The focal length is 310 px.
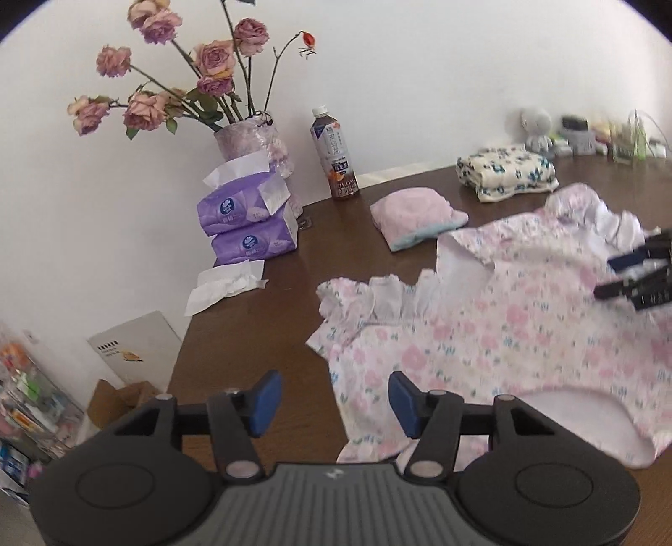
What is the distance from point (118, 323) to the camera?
88.8 cm

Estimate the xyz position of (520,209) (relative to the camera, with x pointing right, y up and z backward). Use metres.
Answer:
(0.305, 0.156, -0.436)

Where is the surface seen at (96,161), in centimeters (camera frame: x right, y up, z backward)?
(-62.2, 37.0, -56.8)

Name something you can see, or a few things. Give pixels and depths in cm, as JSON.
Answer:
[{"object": "loose tissue", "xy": [222, 286], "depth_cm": 48.7}]

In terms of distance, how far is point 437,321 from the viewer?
0.992 ft

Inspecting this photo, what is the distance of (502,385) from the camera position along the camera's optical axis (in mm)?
229

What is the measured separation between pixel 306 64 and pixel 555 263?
60.2 cm

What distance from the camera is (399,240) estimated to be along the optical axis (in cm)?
42.6

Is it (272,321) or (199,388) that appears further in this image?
(272,321)

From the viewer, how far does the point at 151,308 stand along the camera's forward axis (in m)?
0.862

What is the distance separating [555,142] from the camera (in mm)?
577

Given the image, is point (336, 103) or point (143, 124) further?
point (336, 103)

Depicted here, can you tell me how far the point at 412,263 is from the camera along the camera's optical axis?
0.403 metres

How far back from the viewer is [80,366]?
1.011 metres

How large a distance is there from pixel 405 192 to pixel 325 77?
329 millimetres

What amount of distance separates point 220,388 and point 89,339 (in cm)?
101.2

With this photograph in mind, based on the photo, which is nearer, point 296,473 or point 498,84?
point 296,473

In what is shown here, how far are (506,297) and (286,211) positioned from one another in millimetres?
376
